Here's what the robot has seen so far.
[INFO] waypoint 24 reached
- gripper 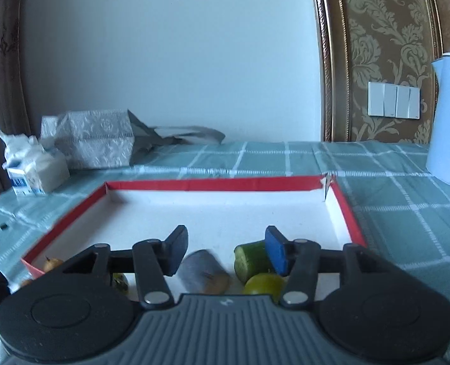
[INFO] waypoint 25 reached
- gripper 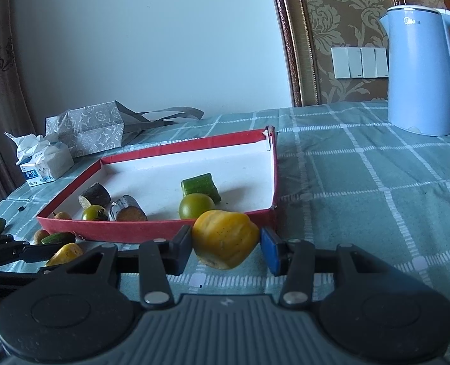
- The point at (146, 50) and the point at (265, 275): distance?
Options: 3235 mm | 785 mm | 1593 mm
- 785 mm
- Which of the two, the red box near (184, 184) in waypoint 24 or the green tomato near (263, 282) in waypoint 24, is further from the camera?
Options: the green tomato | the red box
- the red box
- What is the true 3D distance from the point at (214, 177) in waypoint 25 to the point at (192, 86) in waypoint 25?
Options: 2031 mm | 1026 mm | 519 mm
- 519 mm
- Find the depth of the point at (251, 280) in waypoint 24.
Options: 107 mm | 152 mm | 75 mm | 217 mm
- 152 mm
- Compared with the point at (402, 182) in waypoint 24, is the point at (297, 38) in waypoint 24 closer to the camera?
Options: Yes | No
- No
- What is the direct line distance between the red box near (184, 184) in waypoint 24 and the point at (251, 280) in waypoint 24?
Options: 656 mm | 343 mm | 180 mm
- 180 mm
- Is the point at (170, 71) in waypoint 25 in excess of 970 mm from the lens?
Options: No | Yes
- No
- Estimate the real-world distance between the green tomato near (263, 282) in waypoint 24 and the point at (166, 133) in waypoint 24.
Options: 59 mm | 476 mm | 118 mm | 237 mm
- 476 mm
